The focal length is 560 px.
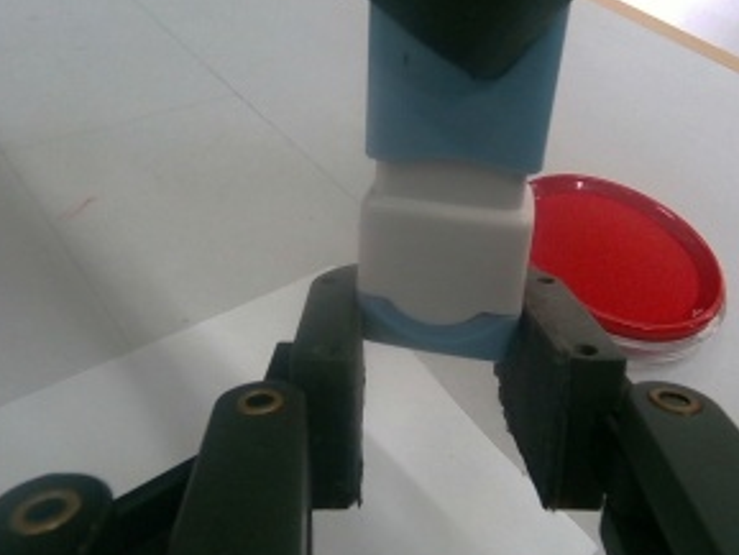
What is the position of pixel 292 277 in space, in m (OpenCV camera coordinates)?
(-0.023, 0.000, 0.172)

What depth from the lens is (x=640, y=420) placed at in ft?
0.209

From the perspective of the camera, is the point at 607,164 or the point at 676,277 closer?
the point at 676,277

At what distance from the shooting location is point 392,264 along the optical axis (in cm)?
7.5

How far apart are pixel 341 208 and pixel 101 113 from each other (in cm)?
10.2

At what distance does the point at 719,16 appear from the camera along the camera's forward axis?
133.3 centimetres

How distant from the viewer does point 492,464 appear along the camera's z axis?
13.9cm

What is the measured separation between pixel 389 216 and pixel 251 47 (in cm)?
23.1

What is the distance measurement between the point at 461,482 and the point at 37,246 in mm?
138

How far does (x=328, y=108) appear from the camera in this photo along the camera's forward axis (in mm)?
241

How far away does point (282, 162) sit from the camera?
21.0 cm

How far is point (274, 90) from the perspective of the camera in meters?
0.244

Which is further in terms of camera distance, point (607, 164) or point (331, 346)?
point (607, 164)

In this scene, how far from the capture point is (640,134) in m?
0.269

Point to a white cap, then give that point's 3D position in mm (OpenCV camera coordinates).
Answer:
[443, 249], at (10, -4, 74)

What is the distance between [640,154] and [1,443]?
0.264 meters

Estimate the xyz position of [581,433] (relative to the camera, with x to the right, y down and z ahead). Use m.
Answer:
(0.028, 0.020, 0.072)
